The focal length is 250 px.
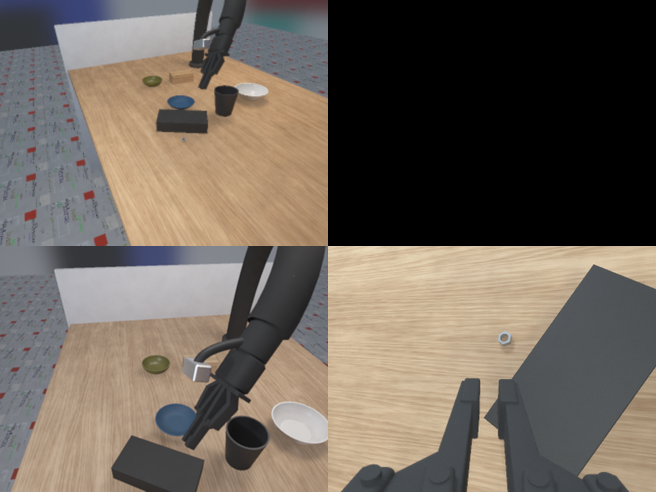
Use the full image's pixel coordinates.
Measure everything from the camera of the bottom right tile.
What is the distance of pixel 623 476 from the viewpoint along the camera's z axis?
0.204 m

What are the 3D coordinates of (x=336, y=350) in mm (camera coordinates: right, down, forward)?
(-208, -25, 332)

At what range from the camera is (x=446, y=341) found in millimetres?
283

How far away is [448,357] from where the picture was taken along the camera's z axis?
27.8 centimetres

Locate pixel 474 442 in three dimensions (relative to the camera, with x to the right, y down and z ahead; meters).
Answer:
(-0.017, 0.071, 0.246)

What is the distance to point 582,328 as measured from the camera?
0.204 meters

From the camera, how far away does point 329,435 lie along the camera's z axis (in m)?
0.301

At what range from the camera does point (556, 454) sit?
187 mm

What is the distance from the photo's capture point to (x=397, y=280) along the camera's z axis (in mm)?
328

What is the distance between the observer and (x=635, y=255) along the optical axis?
0.243 m

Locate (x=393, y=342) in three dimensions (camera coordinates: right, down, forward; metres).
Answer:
(-0.121, -0.033, 0.306)

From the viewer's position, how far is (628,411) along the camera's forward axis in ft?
0.703

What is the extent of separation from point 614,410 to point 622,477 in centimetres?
6.3
